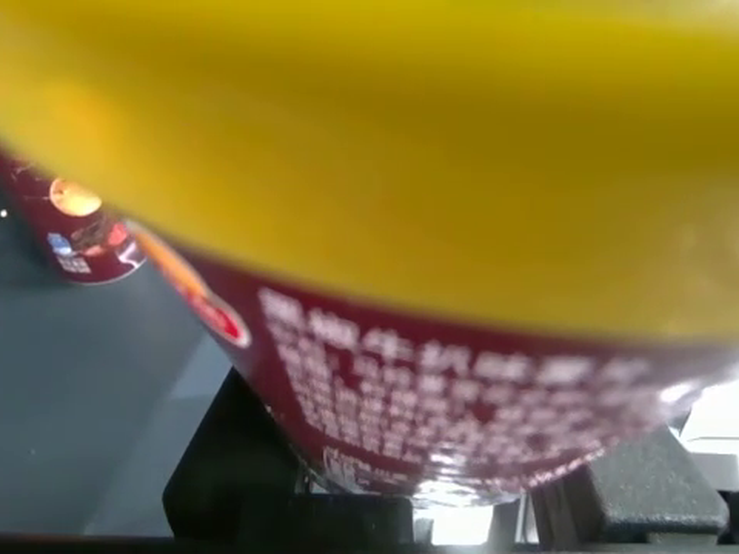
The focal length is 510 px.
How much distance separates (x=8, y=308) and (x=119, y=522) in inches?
6.19

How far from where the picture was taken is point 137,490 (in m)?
0.263

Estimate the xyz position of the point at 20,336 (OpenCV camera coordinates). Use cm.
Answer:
(-21.0, 3.6, 30.7)

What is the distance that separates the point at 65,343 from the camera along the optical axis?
30.9 centimetres

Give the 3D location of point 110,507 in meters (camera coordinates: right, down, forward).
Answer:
(-0.131, 0.117, 0.257)

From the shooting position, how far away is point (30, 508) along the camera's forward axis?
25.1 cm

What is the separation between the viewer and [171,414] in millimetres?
291

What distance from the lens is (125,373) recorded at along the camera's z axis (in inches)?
11.93

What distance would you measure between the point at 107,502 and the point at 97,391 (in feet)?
0.211

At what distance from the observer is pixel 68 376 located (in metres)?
0.296

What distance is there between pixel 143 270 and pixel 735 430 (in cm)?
51.6

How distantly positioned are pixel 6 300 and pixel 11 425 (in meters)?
0.087

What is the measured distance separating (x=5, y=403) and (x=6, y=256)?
0.110 m

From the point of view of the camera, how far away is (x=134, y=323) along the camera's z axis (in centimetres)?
32.6

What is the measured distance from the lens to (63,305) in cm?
32.5

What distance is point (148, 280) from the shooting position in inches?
13.75

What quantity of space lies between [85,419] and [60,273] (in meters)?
0.098

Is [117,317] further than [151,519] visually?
Yes

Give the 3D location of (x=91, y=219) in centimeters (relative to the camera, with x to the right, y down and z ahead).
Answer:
(-15.9, -3.3, 29.3)
